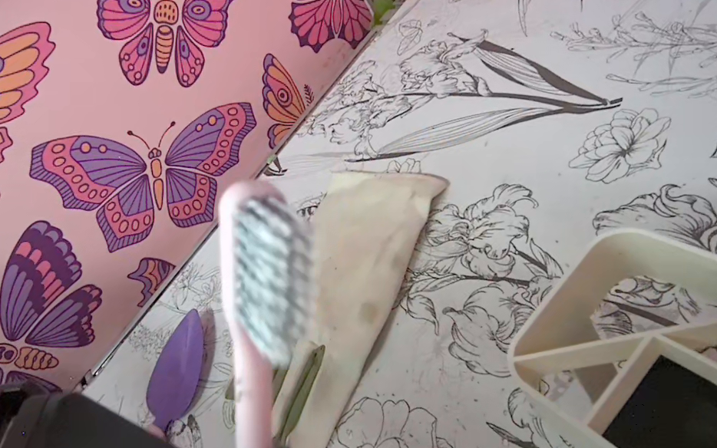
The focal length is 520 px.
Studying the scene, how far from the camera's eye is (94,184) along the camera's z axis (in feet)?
1.936

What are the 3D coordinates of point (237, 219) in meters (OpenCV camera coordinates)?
(-0.019, -0.001, 0.077)

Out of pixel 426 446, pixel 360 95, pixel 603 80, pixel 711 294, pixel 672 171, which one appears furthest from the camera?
pixel 360 95

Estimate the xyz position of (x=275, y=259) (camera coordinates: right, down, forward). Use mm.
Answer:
(-13, 5, 78)

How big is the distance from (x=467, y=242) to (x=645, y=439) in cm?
23.1

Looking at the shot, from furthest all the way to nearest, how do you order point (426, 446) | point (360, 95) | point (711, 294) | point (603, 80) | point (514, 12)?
point (360, 95) > point (514, 12) > point (603, 80) > point (426, 446) > point (711, 294)

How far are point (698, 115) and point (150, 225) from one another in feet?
1.853

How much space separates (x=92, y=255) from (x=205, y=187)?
17.0 cm

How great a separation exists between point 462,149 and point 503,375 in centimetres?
20.1

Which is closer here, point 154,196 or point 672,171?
point 672,171

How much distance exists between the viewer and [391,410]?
0.376 m

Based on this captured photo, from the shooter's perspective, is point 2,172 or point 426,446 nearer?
point 426,446

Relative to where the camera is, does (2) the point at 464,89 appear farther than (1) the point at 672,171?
Yes

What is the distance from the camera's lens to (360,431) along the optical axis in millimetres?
377

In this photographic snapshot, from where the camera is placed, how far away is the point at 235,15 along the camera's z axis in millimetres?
649

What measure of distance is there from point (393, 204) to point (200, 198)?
32.8cm

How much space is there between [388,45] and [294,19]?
14.5 cm

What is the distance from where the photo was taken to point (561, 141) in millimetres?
439

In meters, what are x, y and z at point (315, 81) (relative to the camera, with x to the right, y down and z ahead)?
(-0.068, -0.197, 0.755)

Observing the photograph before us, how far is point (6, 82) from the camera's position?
499 millimetres

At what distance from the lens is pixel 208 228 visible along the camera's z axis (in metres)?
0.710

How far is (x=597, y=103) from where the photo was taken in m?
0.446

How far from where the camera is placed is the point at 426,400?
0.368m
